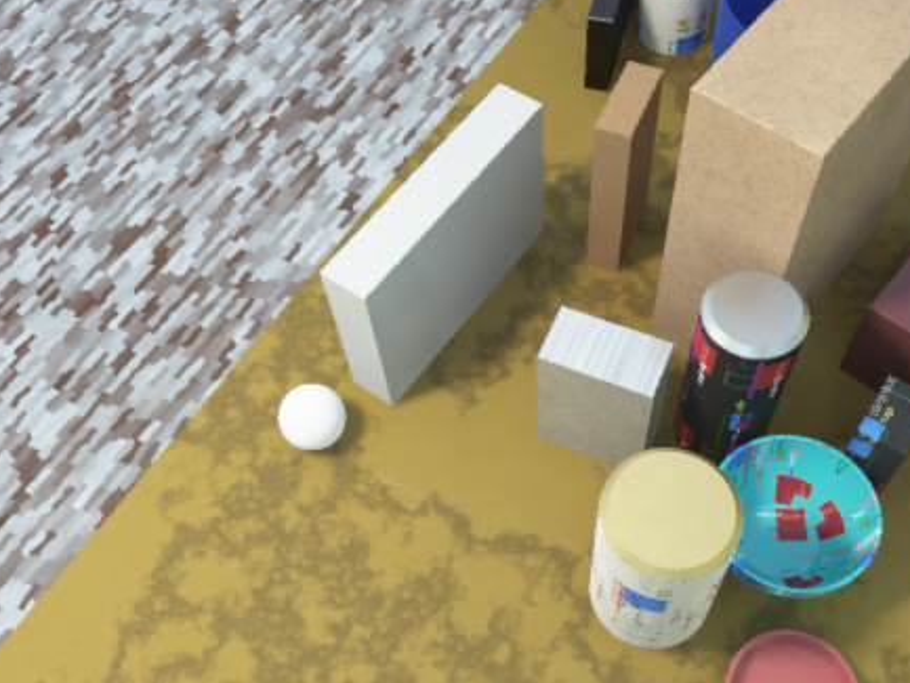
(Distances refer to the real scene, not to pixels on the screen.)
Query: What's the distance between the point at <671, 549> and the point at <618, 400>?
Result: 11 centimetres
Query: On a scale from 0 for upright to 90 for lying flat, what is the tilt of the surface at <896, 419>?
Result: 90 degrees
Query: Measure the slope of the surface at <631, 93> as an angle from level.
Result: 0 degrees
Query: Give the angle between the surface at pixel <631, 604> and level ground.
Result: 90 degrees
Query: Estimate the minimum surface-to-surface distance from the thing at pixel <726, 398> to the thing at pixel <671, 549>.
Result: 5 centimetres
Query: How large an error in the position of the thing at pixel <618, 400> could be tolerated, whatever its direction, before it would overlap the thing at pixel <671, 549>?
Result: 4 centimetres
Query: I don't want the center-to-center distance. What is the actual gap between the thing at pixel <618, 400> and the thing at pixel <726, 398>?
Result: 1 centimetre
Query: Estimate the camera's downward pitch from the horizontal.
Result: 58 degrees
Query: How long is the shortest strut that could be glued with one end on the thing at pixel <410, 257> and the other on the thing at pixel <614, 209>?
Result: 4 centimetres
